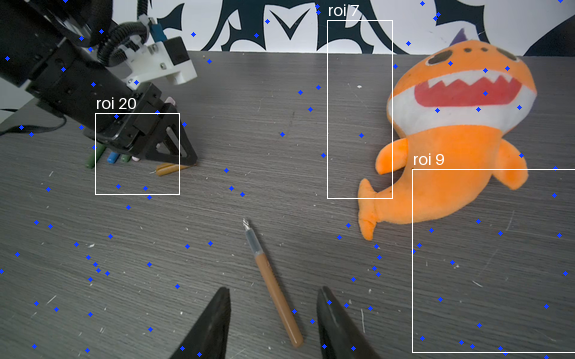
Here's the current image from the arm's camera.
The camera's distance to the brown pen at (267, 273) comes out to 20.1 cm.
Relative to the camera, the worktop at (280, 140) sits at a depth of 31.0 cm.
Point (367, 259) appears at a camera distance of 20.6 cm.
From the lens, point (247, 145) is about 31.1 cm away.
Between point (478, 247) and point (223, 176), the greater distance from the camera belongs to point (223, 176).
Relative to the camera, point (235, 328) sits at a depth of 18.7 cm.
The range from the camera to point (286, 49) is 48.4 cm.
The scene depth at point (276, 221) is 23.9 cm.
